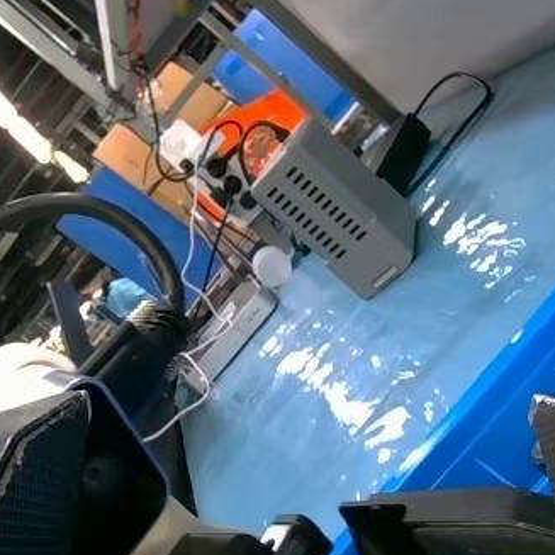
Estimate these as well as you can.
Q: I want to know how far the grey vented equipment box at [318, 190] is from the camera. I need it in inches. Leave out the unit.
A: 26.2
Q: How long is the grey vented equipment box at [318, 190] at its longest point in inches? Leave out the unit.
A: 6.9
